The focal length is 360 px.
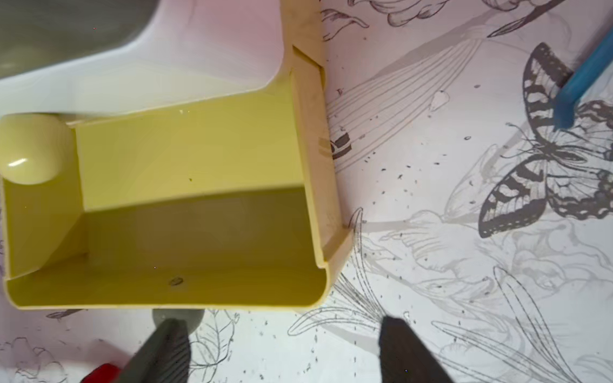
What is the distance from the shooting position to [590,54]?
0.555 feet

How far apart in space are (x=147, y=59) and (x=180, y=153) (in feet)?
0.53

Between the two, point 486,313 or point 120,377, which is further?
point 486,313

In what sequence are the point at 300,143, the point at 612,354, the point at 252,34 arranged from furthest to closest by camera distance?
the point at 612,354
the point at 300,143
the point at 252,34

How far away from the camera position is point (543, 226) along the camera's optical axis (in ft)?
0.62

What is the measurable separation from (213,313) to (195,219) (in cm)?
5.9

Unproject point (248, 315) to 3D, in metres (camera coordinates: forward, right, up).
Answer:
(0.242, -0.038, -0.071)

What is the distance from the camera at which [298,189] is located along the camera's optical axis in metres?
0.22

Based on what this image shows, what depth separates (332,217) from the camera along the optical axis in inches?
7.44

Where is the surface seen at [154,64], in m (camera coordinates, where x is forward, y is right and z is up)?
(0.087, -0.039, 0.030)

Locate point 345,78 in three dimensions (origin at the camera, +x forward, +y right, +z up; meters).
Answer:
(0.205, 0.022, 0.062)

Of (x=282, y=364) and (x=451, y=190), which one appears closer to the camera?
(x=451, y=190)

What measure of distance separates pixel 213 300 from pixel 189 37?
0.419 feet

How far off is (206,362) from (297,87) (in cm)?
18.8

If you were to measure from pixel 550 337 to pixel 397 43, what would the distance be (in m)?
0.15

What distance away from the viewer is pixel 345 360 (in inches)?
8.93

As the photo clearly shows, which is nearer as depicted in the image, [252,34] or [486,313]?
[252,34]

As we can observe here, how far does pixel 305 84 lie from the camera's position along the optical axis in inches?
6.60

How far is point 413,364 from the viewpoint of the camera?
83 millimetres

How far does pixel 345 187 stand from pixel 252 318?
9.9cm

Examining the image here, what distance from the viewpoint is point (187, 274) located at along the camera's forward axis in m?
0.23

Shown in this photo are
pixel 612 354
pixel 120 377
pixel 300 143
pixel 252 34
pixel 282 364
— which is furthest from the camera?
pixel 282 364

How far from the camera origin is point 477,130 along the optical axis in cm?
19.0
